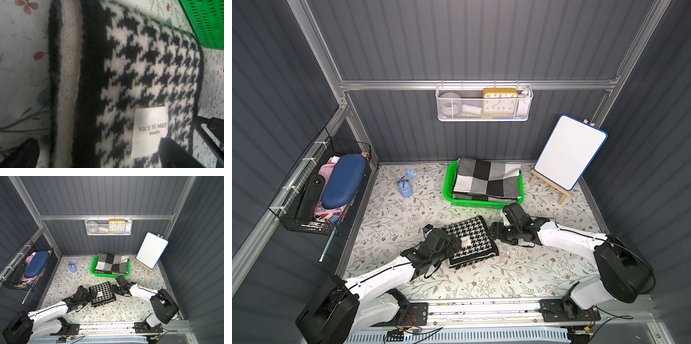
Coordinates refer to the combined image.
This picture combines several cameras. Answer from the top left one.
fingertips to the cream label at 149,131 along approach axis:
20 mm
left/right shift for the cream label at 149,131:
Right 49 mm
